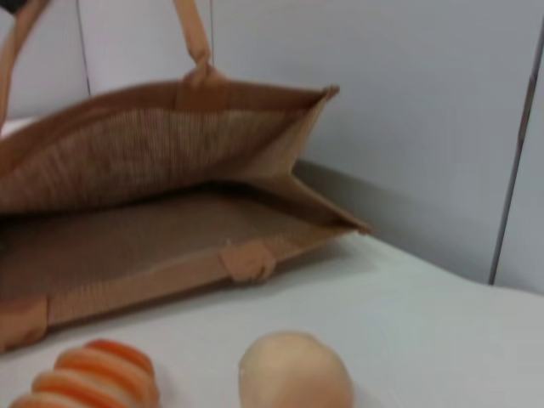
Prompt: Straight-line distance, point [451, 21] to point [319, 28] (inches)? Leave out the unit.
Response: 5.7

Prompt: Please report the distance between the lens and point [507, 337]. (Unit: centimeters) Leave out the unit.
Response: 33.4

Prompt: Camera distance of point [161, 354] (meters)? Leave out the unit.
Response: 0.321

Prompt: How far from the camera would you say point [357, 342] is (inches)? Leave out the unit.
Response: 12.9

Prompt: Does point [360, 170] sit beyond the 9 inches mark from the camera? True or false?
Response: true

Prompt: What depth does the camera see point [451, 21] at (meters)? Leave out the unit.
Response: 0.400

